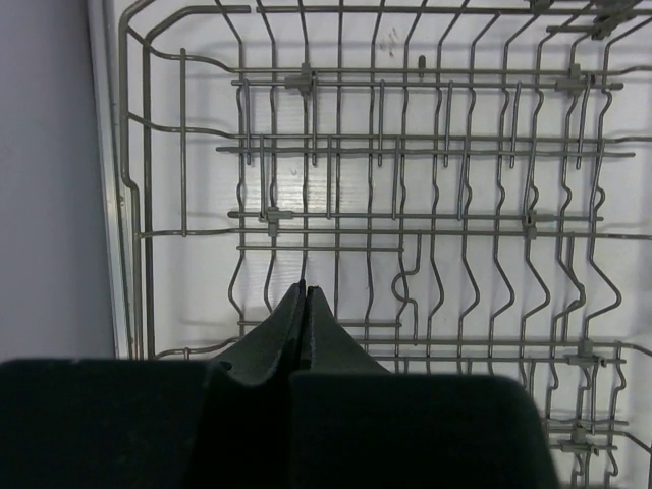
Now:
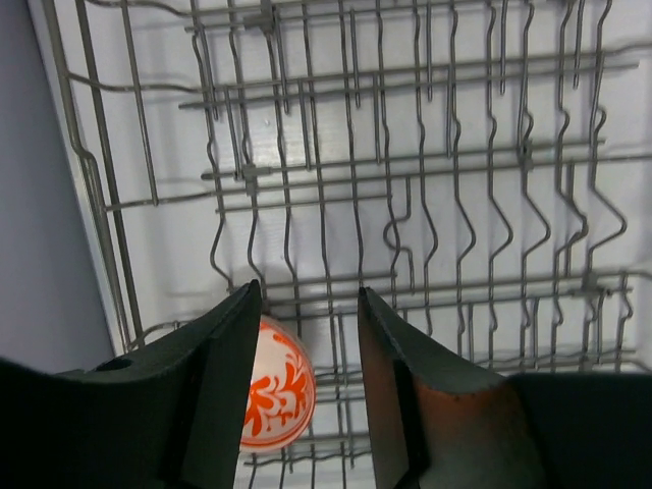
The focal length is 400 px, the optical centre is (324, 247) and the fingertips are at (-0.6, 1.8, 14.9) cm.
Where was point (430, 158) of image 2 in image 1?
[441, 218]
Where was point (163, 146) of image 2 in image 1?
[196, 182]
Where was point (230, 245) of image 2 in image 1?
[246, 280]
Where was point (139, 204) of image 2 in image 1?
[168, 233]
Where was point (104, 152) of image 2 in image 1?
[145, 184]
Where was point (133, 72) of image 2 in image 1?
[182, 116]
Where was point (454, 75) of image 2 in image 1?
[469, 147]
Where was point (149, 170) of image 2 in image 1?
[182, 204]
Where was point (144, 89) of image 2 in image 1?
[188, 131]
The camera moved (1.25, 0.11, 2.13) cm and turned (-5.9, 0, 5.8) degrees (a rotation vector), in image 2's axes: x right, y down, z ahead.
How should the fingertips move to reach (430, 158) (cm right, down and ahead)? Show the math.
Same point in image 1: (441, 218)
Lens distortion: small
With the camera's turn undone = (441, 218) rotated by (5.9, 0, -5.8) degrees = (437, 164)
Parallax in x = 437 − 430 = 7 px, too small to triangulate
Depth by eye ≈ 33.6 cm
Right of the camera = (x − centre x) × depth ÷ focal length = (430 − 324) × 33.6 ÷ 400 = 8.9 cm
Down from the camera = (y − centre y) × depth ÷ focal length = (158 − 247) × 33.6 ÷ 400 = -7.5 cm
From the fingertips = (right, down, depth) − fingertips = (8.9, -7.5, 33.6) − (-0.6, 1.8, 14.9) = (9.5, -9.3, 18.7) cm
Between the fingers? no
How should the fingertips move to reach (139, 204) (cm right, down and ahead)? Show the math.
Same point in image 1: (168, 233)
Lens distortion: small
With the camera's turn undone = (168, 233) rotated by (5.9, 0, -5.8) degrees = (164, 208)
Parallax in x = 164 − 139 = 25 px
Pixels from centre = 164 − 324 = -160 px
Depth = (focal length × move right − pixels from centre × move ahead) ÷ parallax = (400 × 1.25 − (-160) × 2.13) ÷ 25 = (500 − (-340.8)) ÷ 25 = 840.8 ÷ 25 = 33.6 cm
Right of the camera ≈ -15.7 cm
Down from the camera ≈ -3.6 cm
From the fingertips = (right, down, depth) − fingertips = (-15.7, -3.6, 33.6) − (-0.6, 1.8, 14.9) = (-15.1, -5.4, 18.7) cm
Between the fingers? no
